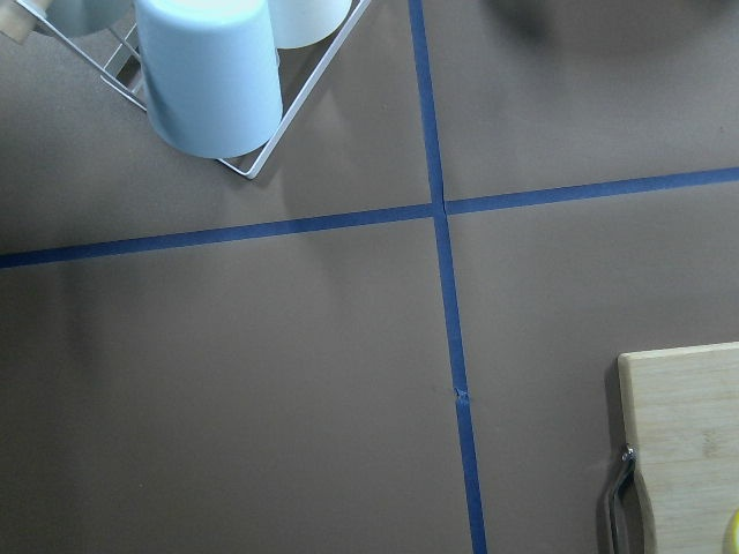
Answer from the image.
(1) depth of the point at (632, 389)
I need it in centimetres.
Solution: Approximately 36.6 centimetres.
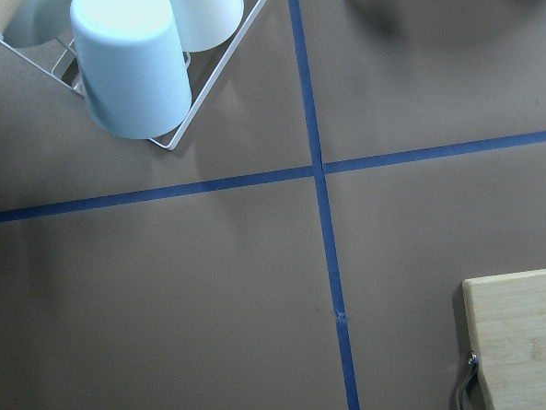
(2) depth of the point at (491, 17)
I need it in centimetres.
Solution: Approximately 39.4 centimetres.
